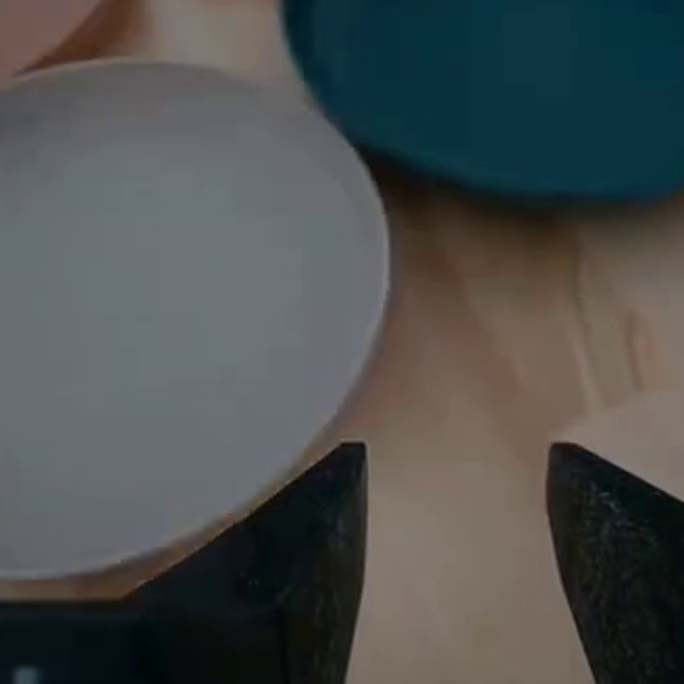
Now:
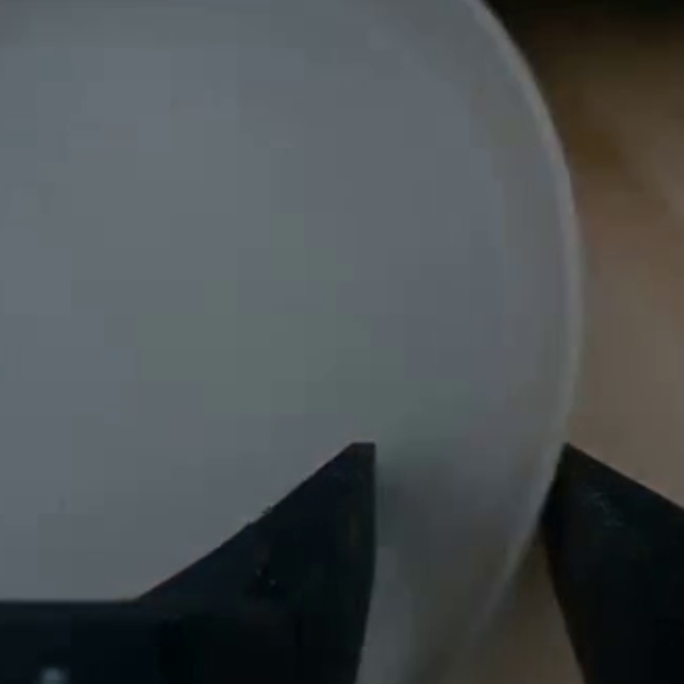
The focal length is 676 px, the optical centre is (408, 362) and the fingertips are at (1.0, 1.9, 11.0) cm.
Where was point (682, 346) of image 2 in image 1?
[462, 383]
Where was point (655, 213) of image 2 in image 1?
[464, 313]
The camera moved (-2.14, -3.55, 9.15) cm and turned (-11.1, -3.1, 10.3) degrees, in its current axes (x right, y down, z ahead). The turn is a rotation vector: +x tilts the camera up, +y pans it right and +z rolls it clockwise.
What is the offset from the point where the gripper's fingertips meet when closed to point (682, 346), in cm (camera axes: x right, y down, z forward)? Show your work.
In image 1: (462, 383)
Lens distortion: small
Without the rotation = (462, 383) rotated by (11.1, 3.1, -10.3) degrees = (491, 238)
Shift in x = 491 - 682 = -191 px
Pixels from centre = 491 - 408 = 83 px
Depth = (focal length * move right - pixels from centre * move ahead) / shift = (676 * (-2.14) - 83 * 9.15) / (-191) = (-1446.64 - 759.45) / (-191) = -2206.09 / (-191) = 11.6 cm
Right of the camera = (x - centre x) * depth / focal length = (682 - 408) * 11.6 / 676 = 4.7 cm
Down from the camera = (y - centre y) * depth / focal length = (346 - 362) * 11.6 / 676 = -0.3 cm
Offset = (right, down, depth) - fingertips = (4.7, -0.3, 11.6) - (1.0, 1.9, 11.0) = (3.7, -2.2, 0.6) cm
Would the fingertips close on that exact spot? no
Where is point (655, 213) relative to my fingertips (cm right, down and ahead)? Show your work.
In image 1: (464, 313)
Lens distortion: small
Without the rotation = (464, 313) rotated by (11.1, 3.1, -10.3) degrees = (481, 165)
Shift in x = 481 - 655 = -174 px
Pixels from centre = 481 - 408 = 73 px
Depth = (focal length * move right - pixels from centre * move ahead) / shift = (676 * (-2.14) - 73 * 9.15) / (-174) = (-1446.64 - 667.95) / (-174) = -2114.59 / (-174) = 12.2 cm
Right of the camera = (x - centre x) * depth / focal length = (655 - 408) * 12.2 / 676 = 4.5 cm
Down from the camera = (y - centre y) * depth / focal length = (213 - 362) * 12.2 / 676 = -2.7 cm
Offset = (right, down, depth) - fingertips = (4.5, -2.7, 12.2) - (1.0, 1.9, 11.0) = (3.5, -4.6, 1.2) cm
Would the fingertips close on that exact spot? no
